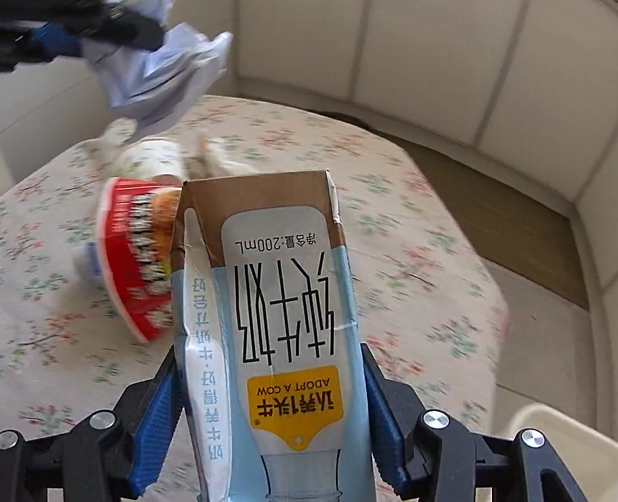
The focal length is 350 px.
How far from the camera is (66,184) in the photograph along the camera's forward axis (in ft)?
1.191

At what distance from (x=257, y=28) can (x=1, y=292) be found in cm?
99.4

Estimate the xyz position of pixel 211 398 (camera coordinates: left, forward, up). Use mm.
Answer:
(27, 90, -42)

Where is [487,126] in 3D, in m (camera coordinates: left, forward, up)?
(-0.526, 0.872, 0.363)

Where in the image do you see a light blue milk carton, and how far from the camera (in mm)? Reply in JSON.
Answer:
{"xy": [277, 374], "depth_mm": 95}

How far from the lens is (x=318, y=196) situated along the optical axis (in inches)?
4.39

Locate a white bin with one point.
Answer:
(569, 464)

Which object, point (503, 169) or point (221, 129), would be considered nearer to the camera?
point (221, 129)

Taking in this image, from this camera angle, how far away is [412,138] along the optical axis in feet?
3.350

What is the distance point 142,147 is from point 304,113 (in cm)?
26.0

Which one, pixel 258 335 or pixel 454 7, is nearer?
pixel 258 335

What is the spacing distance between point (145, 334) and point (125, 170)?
180 mm

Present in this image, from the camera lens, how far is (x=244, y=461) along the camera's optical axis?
83mm

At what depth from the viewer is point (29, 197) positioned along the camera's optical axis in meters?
0.340

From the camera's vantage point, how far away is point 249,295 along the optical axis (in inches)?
4.03

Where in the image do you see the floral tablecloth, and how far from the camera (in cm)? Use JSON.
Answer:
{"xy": [417, 290], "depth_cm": 32.5}

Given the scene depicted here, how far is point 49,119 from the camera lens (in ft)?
1.558

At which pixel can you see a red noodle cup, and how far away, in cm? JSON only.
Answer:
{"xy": [133, 256], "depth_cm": 23.2}

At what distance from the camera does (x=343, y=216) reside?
36.5cm

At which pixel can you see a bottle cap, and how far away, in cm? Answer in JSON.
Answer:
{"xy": [86, 261], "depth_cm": 25.3}

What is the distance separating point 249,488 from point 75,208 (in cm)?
38.3
